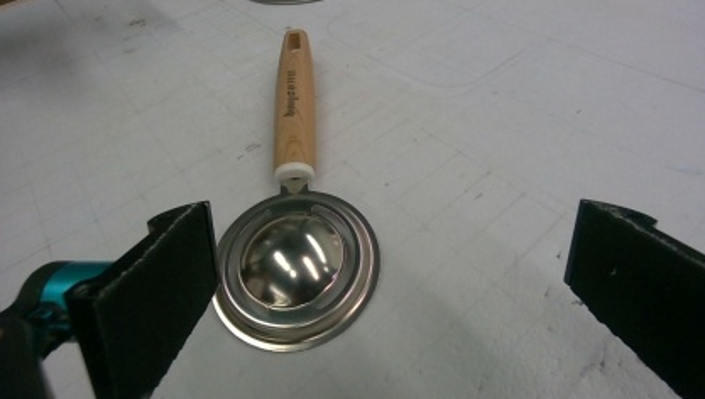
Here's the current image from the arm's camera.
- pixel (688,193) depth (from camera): 6.6 inches
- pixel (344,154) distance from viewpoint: 8.0 inches
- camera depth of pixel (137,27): 13.3 inches
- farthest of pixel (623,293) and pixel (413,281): Pixel (413,281)
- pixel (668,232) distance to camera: 6.1 inches
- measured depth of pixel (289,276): 5.9 inches
